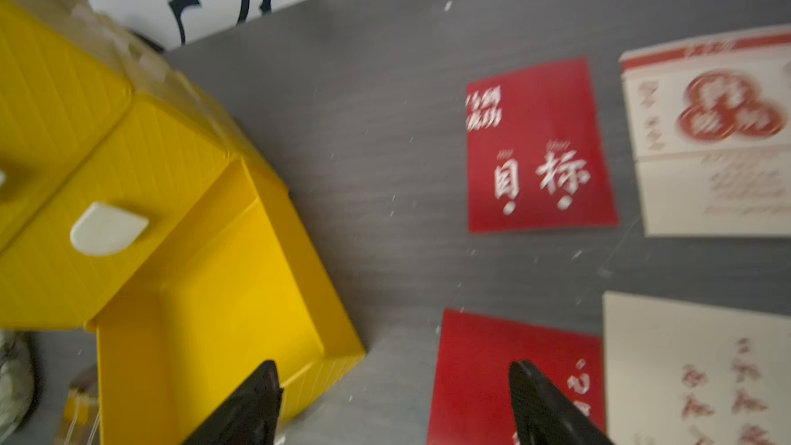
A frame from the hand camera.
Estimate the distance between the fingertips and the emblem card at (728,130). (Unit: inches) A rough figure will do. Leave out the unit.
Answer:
10
